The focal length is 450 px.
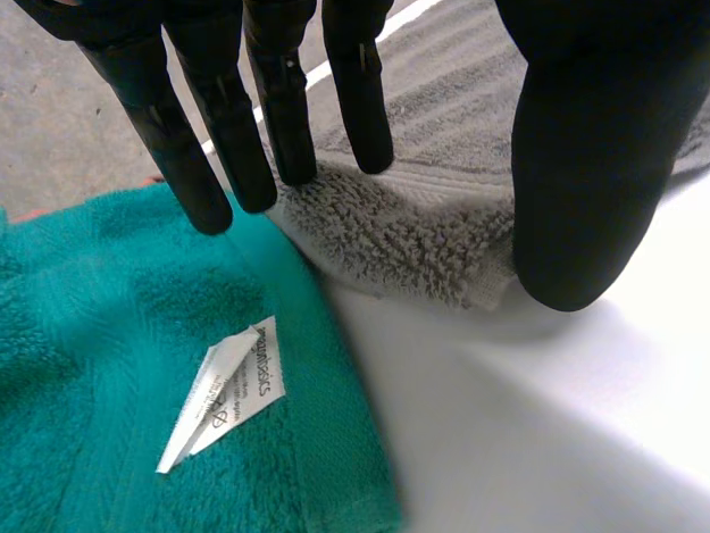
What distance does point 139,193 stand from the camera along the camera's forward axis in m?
0.226

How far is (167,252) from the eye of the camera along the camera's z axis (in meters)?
0.197

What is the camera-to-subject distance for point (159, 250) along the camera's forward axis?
0.653 ft

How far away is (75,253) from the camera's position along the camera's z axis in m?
0.203

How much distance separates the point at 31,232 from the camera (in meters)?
0.210

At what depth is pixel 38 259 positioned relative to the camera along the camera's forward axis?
0.658 ft

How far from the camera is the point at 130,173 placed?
1.912ft

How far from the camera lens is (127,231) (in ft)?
0.699

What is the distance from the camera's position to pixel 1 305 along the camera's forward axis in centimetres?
17.7
